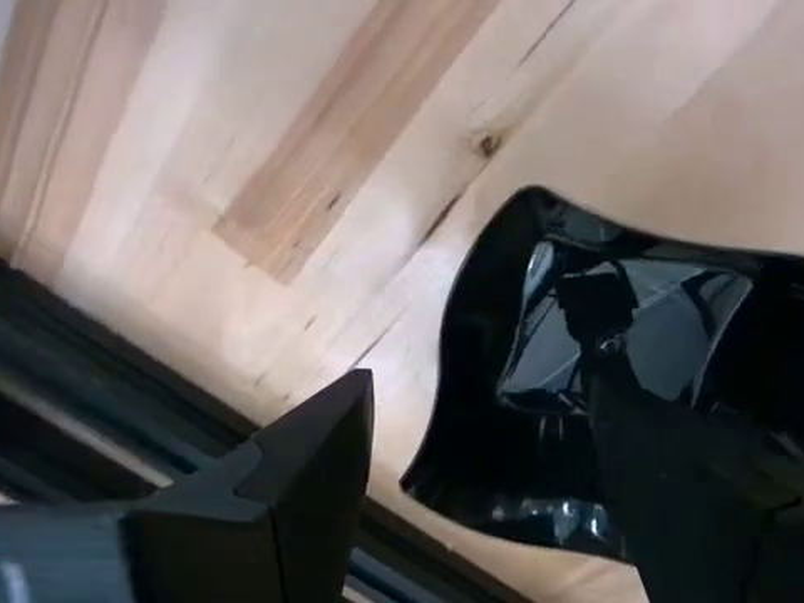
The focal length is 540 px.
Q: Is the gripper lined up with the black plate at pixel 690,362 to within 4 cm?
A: No.
